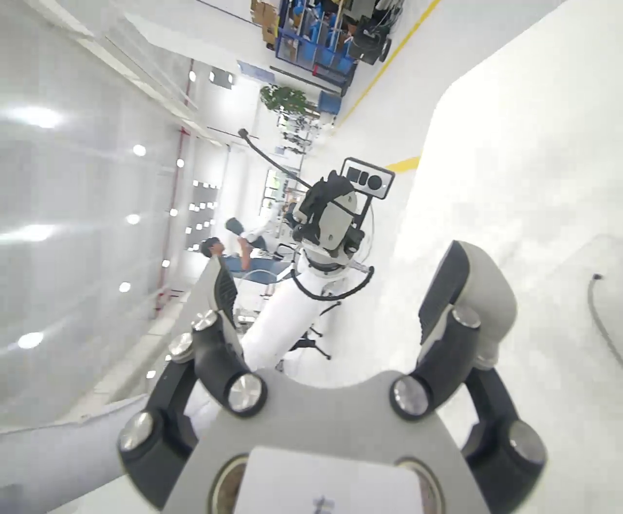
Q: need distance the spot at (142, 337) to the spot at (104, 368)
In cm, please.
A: 91.1
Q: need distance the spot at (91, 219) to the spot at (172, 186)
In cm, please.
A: 221.1
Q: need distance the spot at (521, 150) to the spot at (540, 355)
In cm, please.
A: 24.2
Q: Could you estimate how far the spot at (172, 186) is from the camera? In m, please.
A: 5.950
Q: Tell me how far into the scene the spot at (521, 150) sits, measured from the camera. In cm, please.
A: 28.0
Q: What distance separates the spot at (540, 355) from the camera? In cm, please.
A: 21.0
